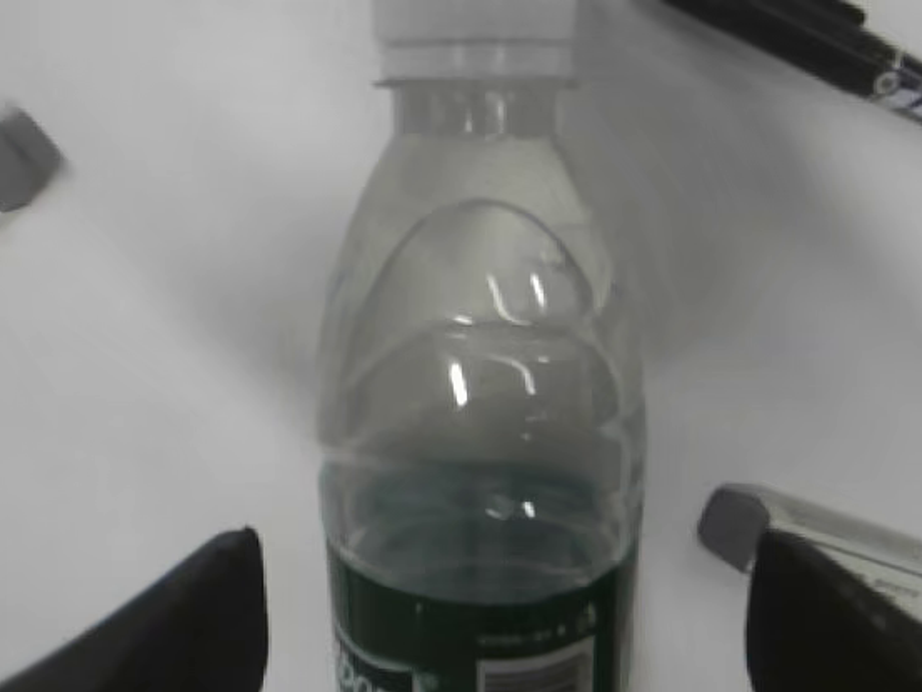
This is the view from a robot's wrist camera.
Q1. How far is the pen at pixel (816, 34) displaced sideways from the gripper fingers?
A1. Relative to the jaws, the side-to-side position of the pen at pixel (816, 34) is 2.2 inches right.

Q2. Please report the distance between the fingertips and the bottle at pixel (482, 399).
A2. Measured from the fingertips, the bottle at pixel (482, 399) is 1.2 inches away.

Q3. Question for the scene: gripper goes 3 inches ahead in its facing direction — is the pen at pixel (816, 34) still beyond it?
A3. No.

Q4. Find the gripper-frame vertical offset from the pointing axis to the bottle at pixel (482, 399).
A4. For the arm to point straight at the bottle at pixel (482, 399), its up/down shift in gripper coordinates is 1.1 inches up.

